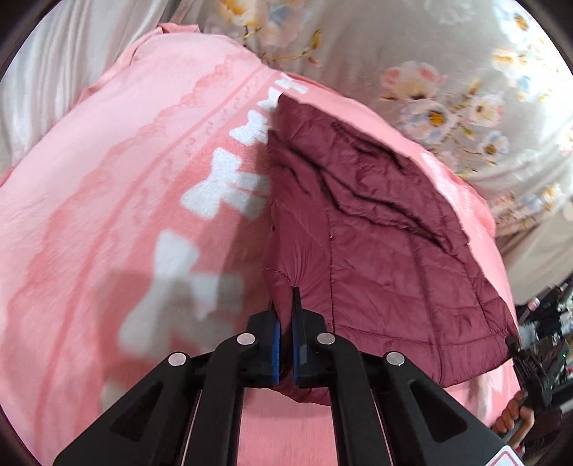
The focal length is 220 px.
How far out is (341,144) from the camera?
31.2 centimetres

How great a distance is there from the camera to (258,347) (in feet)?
0.236

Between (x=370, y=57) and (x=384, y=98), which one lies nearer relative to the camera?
(x=370, y=57)

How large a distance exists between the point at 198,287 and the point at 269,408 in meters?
0.117

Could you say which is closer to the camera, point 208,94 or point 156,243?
point 156,243

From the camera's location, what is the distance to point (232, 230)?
217 millimetres

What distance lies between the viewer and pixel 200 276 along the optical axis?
17.9 cm

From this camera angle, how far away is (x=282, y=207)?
195 millimetres

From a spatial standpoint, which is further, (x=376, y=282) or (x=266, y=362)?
(x=376, y=282)

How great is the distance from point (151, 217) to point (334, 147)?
0.260 metres

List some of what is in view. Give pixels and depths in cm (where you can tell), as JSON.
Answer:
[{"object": "dark maroon quilted jacket", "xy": [376, 228], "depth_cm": 25.0}, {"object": "grey floral sheet", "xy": [447, 71]}, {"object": "pink blanket", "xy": [107, 200], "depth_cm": 17.1}]

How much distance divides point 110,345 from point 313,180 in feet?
0.860

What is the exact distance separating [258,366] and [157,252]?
15.4 centimetres

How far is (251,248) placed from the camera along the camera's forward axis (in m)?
0.216

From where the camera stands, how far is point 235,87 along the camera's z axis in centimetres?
37.3

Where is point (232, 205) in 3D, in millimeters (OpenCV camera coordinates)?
(-59, -38, 234)

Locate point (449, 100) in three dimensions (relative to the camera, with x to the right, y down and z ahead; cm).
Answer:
(52.6, -45.3, 46.8)

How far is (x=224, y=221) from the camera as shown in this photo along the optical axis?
219 mm
